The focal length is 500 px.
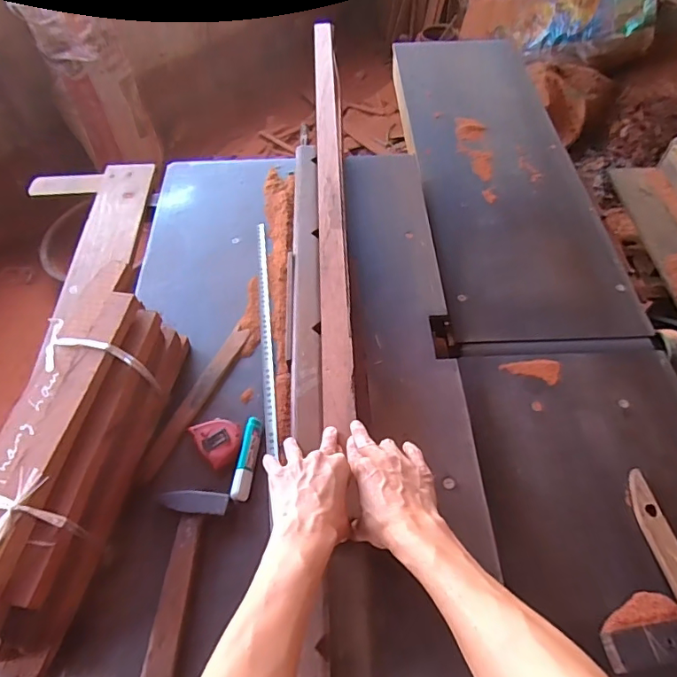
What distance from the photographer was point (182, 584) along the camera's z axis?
1.777 feet

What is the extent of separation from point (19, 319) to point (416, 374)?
5.376ft

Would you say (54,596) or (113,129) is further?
(113,129)

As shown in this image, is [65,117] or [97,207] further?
[65,117]

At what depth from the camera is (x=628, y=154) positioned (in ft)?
6.73

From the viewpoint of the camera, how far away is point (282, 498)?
0.49 m

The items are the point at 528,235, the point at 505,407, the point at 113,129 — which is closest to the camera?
the point at 505,407

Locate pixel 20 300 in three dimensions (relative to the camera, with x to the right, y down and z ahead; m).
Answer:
(-1.161, -0.138, 1.810)

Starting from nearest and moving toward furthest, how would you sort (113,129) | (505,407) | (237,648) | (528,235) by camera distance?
(237,648) < (505,407) < (528,235) < (113,129)

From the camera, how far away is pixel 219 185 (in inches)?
37.94

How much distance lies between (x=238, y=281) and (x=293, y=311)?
15.4cm

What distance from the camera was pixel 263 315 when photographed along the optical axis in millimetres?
776

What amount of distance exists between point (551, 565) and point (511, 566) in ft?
0.15

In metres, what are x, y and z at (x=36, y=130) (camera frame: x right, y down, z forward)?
(-1.157, -0.797, 1.900)

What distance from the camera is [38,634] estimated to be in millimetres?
500

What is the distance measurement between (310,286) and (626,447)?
19.74 inches

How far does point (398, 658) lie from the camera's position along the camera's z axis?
529 millimetres

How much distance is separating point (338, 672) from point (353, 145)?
2049mm

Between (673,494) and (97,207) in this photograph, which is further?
(97,207)

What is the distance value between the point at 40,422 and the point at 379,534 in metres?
0.39

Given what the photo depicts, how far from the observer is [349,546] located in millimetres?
569

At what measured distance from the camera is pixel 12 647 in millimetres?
473

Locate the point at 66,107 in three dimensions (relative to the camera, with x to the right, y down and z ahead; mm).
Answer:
(-1030, -875, 1878)
